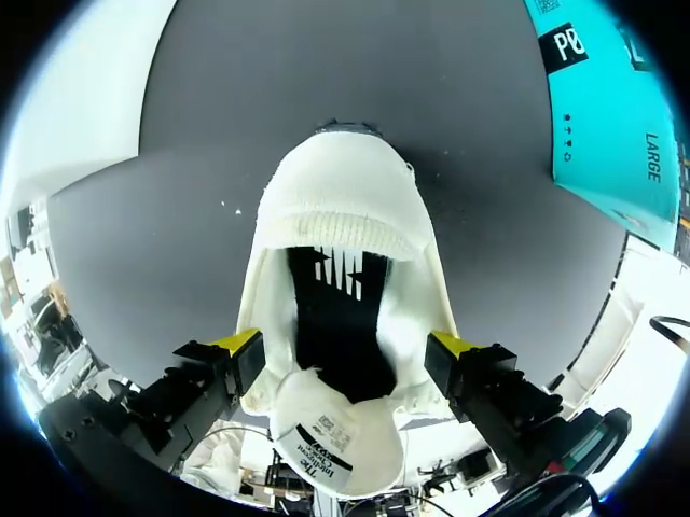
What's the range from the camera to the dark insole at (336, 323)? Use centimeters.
around 14.9 centimeters
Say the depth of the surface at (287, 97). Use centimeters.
around 13.0 centimeters
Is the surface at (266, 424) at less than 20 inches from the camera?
yes
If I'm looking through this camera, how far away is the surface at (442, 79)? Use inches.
around 5.0 inches
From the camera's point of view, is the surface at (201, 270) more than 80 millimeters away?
yes
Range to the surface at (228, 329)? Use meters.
around 0.197 meters
